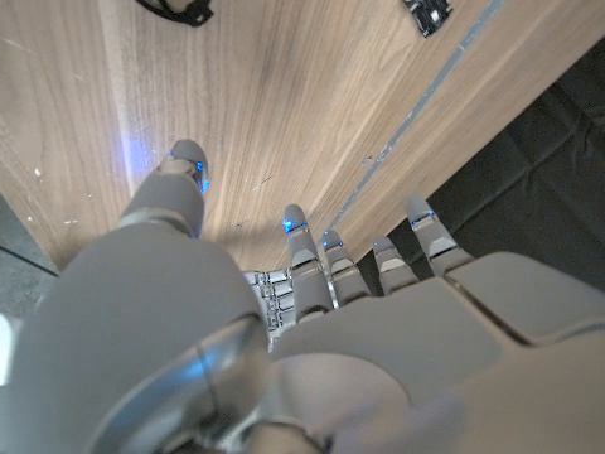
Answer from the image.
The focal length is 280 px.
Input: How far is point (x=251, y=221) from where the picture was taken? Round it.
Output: 20 in.
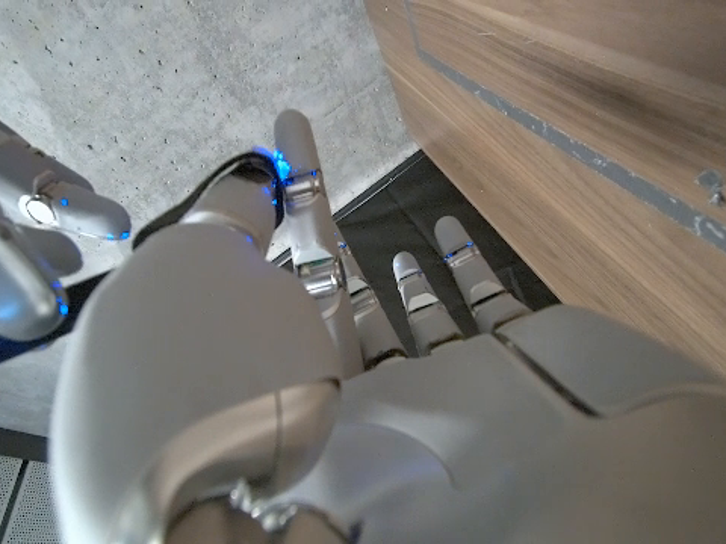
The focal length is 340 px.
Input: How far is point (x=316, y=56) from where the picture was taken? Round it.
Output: 26 in.
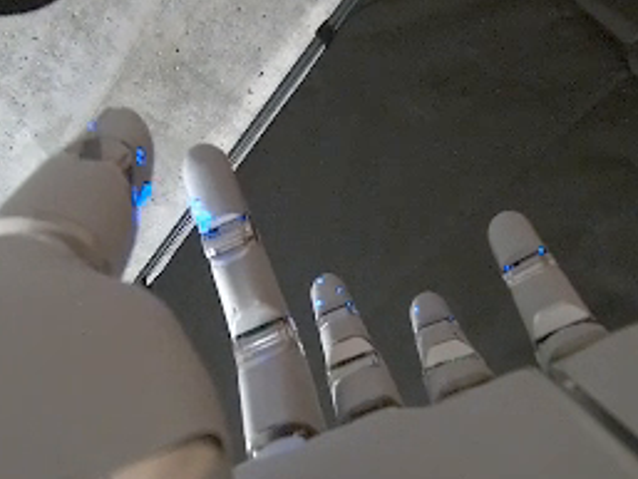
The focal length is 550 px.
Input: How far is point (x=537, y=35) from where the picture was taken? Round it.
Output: 25 in.
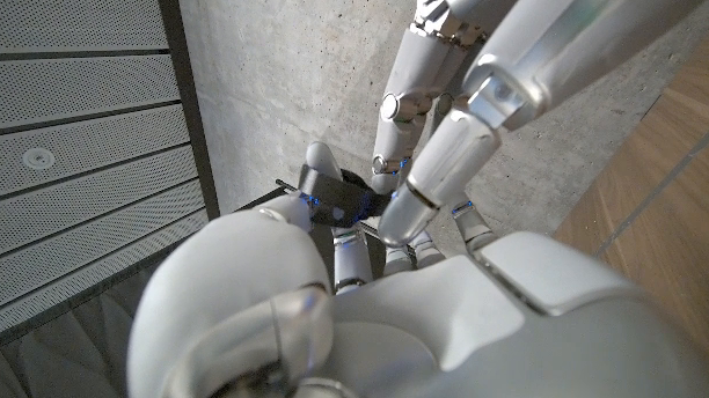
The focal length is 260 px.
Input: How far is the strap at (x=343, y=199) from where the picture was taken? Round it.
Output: 5 in.
